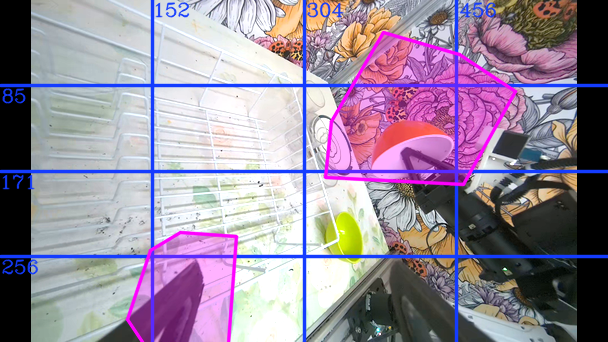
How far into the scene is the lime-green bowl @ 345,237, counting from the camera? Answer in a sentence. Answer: The camera's distance to the lime-green bowl @ 345,237 comes out to 20.0 inches.
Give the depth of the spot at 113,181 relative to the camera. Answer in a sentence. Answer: The camera sees the spot at 113,181 at a depth of 10.0 inches.
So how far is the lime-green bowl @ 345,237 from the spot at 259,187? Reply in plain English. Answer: Straight-line distance, the lime-green bowl @ 345,237 to the spot at 259,187: 10.5 inches.
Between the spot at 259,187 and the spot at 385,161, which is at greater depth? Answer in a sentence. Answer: Measured from the camera, the farther of the spot at 259,187 and the spot at 385,161 is the spot at 259,187.
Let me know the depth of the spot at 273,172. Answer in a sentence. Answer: From the viewpoint of this photo, the spot at 273,172 is 17.8 inches away.
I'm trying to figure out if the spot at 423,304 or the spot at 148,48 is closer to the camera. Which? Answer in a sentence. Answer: Of the spot at 423,304 and the spot at 148,48, the one in front from the camera's view is the spot at 423,304.
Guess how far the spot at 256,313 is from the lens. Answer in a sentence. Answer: Relative to the camera, the spot at 256,313 sits at a depth of 12.4 inches.
